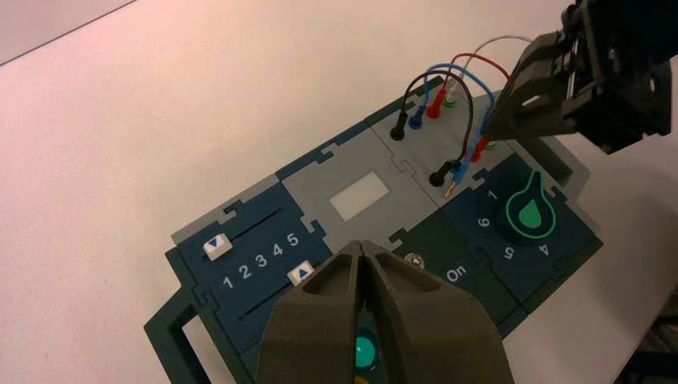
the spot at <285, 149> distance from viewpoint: 412 mm
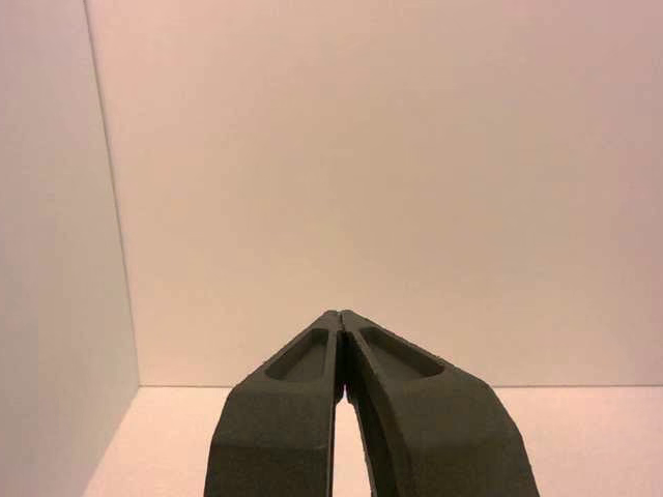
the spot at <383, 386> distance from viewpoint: 89 mm
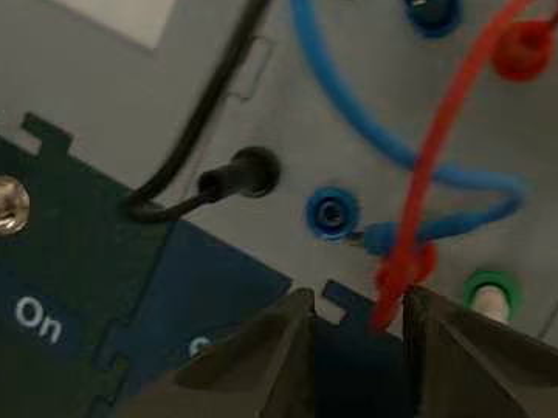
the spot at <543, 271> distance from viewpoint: 159 mm
